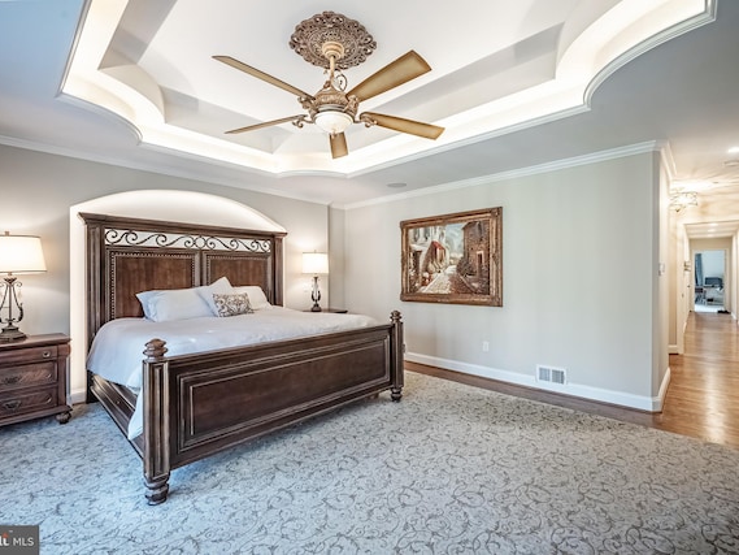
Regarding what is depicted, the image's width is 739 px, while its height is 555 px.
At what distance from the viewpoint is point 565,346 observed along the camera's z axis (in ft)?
13.3

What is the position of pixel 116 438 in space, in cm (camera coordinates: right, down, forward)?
(-198, 126, 291)

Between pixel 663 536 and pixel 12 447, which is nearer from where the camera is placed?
pixel 663 536

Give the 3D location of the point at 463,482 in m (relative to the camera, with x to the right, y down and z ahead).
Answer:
(0.57, 1.26, 2.32)

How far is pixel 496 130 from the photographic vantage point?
10.9 feet

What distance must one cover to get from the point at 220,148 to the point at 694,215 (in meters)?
8.15

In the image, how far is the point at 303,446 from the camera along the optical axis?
9.21 feet

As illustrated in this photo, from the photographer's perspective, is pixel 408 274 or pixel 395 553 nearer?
pixel 395 553

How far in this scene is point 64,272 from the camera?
11.9ft

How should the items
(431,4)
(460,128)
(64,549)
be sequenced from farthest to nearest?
(460,128), (431,4), (64,549)

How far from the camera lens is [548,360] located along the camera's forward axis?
4.18 m

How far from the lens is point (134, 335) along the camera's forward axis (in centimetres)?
278

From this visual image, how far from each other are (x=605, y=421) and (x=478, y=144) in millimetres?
2707

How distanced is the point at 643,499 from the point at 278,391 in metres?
2.39

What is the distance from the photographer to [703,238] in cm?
1143

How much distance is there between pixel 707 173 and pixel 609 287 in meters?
2.26

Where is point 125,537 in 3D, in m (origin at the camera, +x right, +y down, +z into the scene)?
(-1.20, 1.27, 1.82)

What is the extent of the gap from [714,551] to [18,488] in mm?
3731

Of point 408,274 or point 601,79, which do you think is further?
point 408,274

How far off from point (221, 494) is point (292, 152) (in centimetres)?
371

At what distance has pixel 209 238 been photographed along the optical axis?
4654 mm

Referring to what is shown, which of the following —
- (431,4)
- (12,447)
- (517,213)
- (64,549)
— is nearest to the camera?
(64,549)

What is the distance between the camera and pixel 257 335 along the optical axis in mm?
2771
